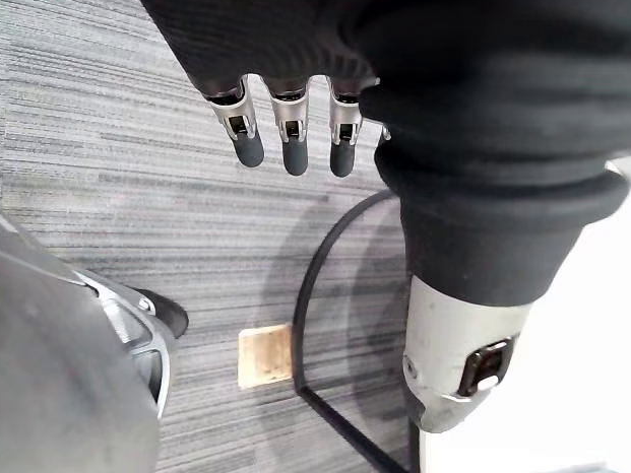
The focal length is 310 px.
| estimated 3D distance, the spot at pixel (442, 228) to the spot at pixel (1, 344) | 16 centimeters. |
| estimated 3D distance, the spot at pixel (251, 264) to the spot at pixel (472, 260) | 57 centimeters. |
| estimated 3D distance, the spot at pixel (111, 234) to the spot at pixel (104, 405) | 42 centimeters. |
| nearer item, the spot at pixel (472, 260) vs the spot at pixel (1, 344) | The spot at pixel (472, 260). |
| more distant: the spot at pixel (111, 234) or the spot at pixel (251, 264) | The spot at pixel (251, 264). |
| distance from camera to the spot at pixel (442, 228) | 6 centimeters. |
